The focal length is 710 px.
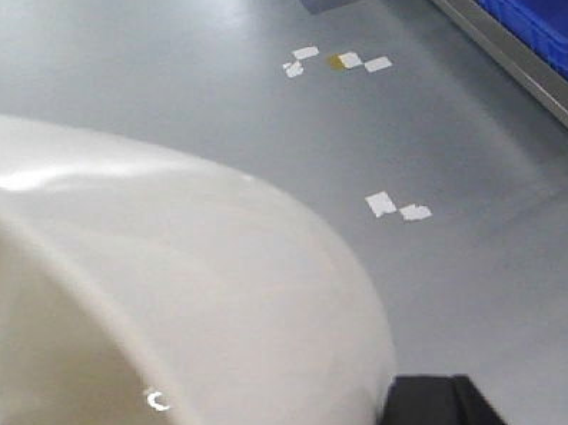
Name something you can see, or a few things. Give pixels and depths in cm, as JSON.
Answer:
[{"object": "white bin", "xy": [139, 331], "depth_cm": 8.1}]

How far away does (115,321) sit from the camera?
82mm

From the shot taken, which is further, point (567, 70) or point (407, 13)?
point (407, 13)

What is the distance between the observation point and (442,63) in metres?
1.837

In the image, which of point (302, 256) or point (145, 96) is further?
point (145, 96)

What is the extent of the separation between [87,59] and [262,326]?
7.102ft

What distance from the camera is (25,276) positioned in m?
0.173

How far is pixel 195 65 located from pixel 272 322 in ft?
6.511

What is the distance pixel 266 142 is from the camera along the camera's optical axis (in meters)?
1.748

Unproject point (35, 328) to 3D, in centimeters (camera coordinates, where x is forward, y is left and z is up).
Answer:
(17.7, 5.9, -2.8)

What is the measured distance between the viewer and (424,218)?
1.484 m

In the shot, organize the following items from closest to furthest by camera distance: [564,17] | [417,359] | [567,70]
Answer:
[417,359] < [567,70] < [564,17]

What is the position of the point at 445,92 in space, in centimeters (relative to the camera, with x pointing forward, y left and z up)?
(175.8, -40.6, 30.3)

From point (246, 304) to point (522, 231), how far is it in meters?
1.397

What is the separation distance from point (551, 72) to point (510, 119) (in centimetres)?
19.1

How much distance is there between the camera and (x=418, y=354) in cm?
126.1

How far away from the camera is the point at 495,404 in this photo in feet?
3.819

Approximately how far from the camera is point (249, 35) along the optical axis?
2088 mm
